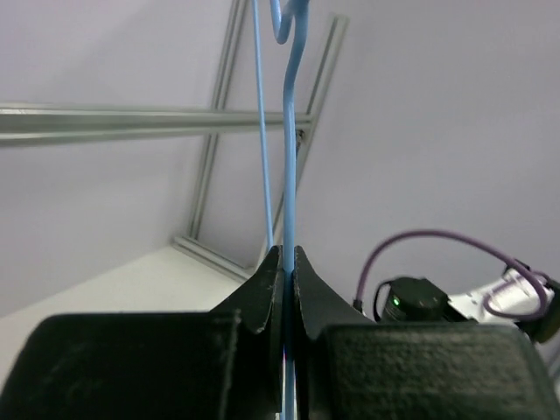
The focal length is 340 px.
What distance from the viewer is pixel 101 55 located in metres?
0.64

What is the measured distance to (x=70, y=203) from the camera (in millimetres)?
707

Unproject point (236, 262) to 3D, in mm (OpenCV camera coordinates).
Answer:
(-145, 156, 1034)

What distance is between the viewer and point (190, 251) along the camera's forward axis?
1053 mm

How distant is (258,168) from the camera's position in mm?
995

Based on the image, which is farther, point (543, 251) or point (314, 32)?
point (314, 32)

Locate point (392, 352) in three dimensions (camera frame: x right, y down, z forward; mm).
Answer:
(10, 13, 31)

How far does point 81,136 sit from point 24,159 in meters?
0.38

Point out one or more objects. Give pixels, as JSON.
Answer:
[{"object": "hanger", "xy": [289, 157]}]

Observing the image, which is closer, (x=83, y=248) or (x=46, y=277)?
(x=46, y=277)

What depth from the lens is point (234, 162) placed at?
1.03m

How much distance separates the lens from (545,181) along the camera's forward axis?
0.68 meters

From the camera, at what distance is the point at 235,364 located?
4.0 cm

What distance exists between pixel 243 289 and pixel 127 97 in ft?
2.46

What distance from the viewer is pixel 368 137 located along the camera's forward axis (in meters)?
0.81

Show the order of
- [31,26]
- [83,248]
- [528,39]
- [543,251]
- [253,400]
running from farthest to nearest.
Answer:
[83,248] → [543,251] → [528,39] → [31,26] → [253,400]

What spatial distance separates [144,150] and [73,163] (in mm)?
181

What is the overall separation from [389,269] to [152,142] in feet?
2.20
